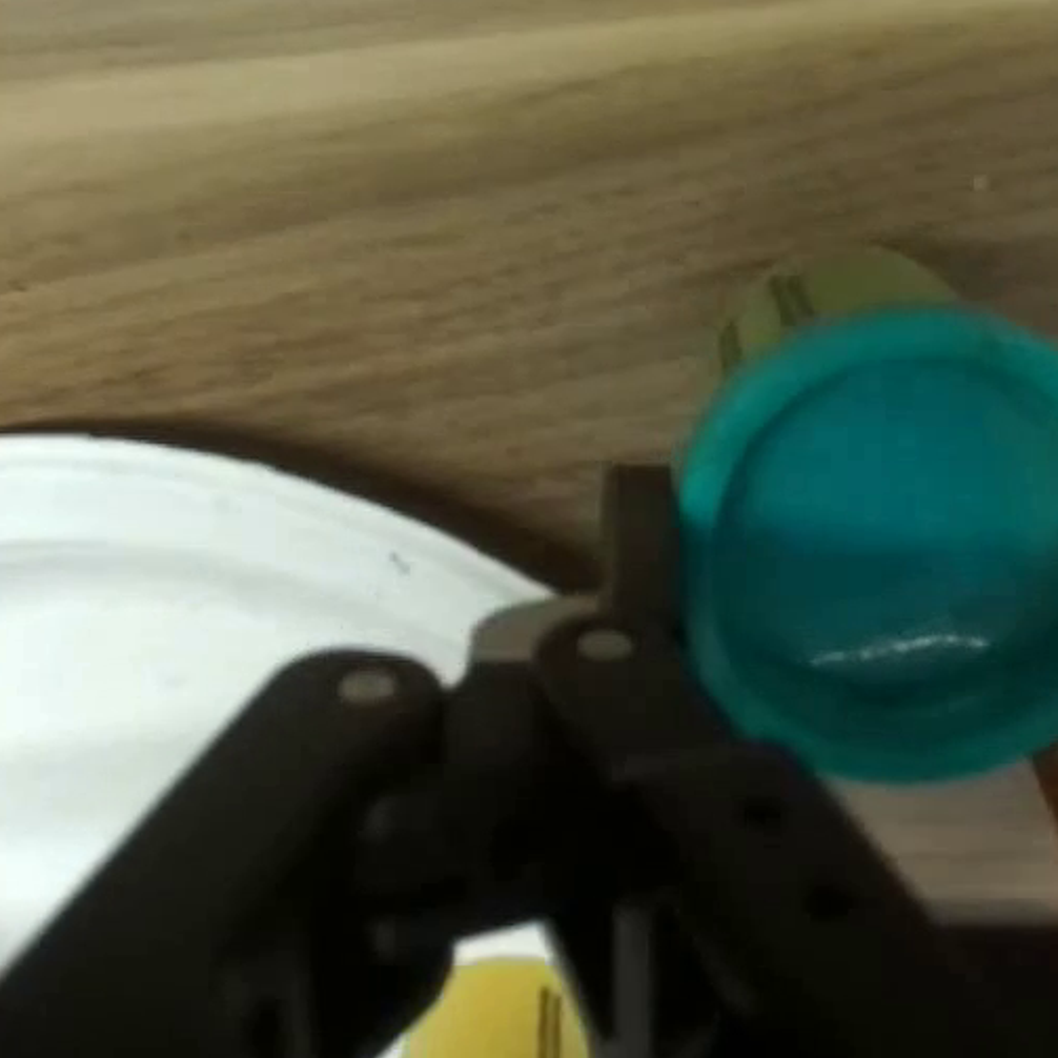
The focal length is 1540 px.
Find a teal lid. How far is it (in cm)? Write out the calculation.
Pixel: (918, 638)
Edges: (910, 301), (924, 783)
Size in the image = √((924 − 910)² + (783 − 301)²) = 482 px
Actual size ≈ 5.1 cm
Depth = focal length × actual size / size in the image = 1540 × 5.1 / 482 = 16.3 cm
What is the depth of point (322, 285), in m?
0.23
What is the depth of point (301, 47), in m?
0.21
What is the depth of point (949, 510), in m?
0.16
